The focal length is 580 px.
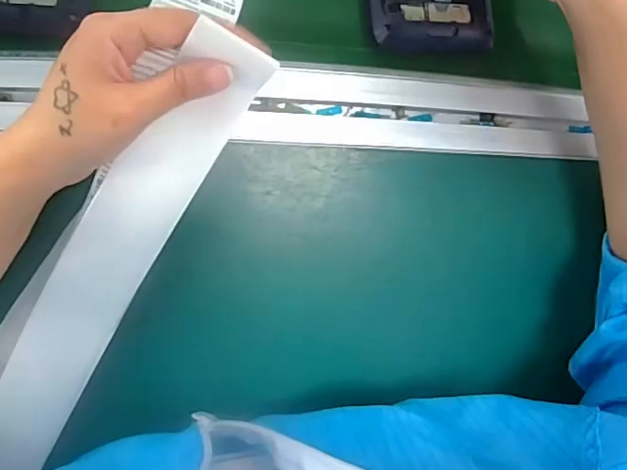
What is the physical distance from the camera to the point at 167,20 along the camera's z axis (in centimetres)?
23.5

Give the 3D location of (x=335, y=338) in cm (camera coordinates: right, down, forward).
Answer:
(1.3, 5.9, 32.9)

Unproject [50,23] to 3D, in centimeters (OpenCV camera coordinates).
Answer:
(-13.8, -10.9, 26.6)

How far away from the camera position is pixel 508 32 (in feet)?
1.262

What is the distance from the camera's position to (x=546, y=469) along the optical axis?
215 mm

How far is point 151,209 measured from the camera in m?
0.269

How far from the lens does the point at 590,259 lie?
356 mm

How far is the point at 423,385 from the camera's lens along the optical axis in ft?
1.117

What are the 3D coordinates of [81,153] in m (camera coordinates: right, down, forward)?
(-0.102, -0.035, 0.238)

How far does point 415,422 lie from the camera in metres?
0.272

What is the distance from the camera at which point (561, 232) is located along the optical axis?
0.349 meters

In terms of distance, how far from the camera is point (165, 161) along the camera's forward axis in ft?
0.861
